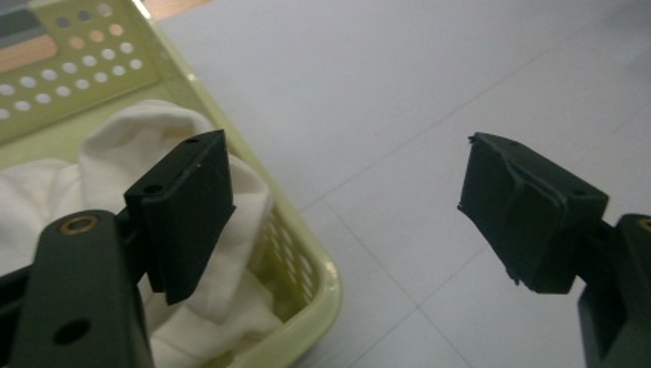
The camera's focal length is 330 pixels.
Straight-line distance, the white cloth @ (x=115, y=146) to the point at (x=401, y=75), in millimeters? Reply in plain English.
The direct distance between the white cloth @ (x=115, y=146) and the point at (x=401, y=75) works out to 248 mm.
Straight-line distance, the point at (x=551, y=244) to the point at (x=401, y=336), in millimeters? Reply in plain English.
The direct distance between the point at (x=551, y=244) and the point at (x=401, y=336) works out to 126 mm.
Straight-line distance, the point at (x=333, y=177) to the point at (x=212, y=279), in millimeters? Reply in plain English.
The direct distance between the point at (x=333, y=177) and the point at (x=212, y=279) works out to 134 mm.
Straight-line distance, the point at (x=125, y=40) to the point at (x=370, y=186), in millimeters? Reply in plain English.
The direct distance between the point at (x=125, y=40) and the point at (x=370, y=186) works out to 229 mm.
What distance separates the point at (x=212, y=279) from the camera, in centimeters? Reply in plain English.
Seen from the camera, the point at (x=212, y=279) lies at a depth of 12.0 cm.
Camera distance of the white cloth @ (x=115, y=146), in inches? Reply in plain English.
The white cloth @ (x=115, y=146) sits 4.6 in from the camera.
